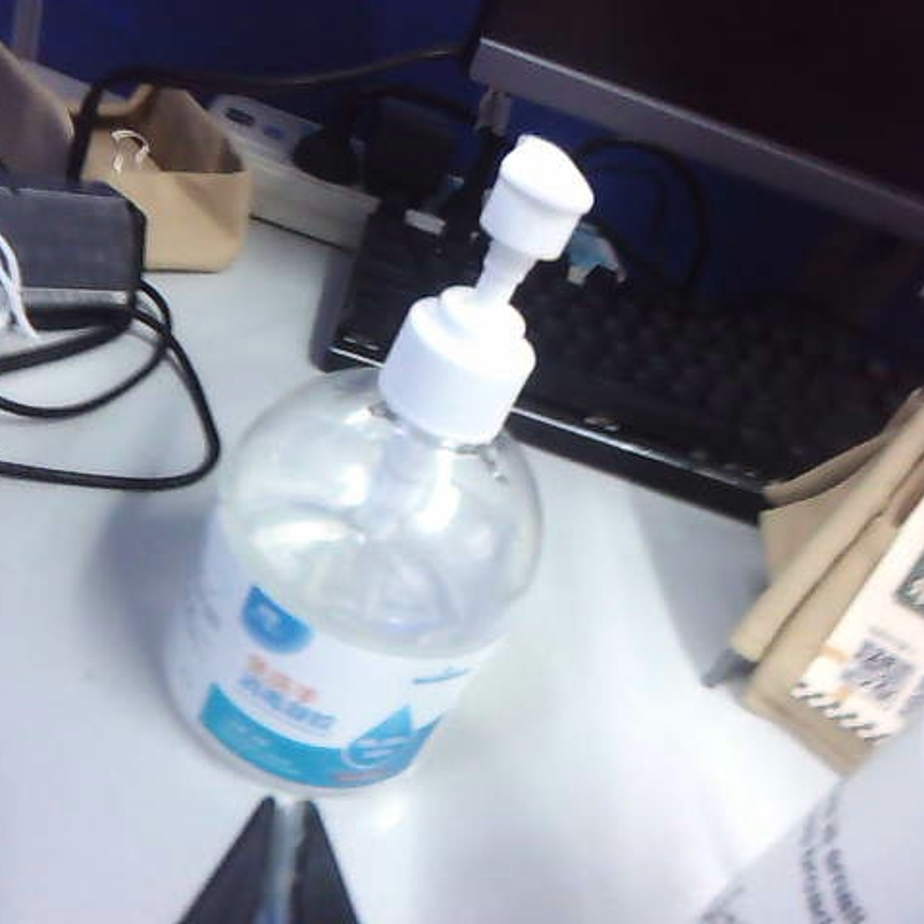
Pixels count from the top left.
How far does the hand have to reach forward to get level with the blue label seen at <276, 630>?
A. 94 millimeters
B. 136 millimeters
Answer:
A.
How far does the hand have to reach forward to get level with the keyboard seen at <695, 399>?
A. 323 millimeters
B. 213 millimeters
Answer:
A.
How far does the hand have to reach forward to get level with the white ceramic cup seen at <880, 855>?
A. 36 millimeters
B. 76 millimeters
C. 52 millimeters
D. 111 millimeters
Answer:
A.
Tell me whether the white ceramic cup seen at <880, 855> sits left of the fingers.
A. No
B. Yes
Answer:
A.
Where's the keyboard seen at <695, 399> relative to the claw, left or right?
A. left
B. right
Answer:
B.
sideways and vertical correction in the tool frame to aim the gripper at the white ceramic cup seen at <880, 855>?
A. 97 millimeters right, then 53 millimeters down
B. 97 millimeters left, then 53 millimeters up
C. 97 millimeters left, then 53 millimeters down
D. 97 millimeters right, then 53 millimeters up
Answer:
A.
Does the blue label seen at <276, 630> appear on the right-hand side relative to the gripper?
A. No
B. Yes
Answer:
A.
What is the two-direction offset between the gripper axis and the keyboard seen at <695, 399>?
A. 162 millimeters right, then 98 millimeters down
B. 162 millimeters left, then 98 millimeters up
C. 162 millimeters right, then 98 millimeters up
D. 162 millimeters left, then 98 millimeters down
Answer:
A.
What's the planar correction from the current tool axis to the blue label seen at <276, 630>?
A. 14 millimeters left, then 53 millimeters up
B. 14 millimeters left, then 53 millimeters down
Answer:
B.
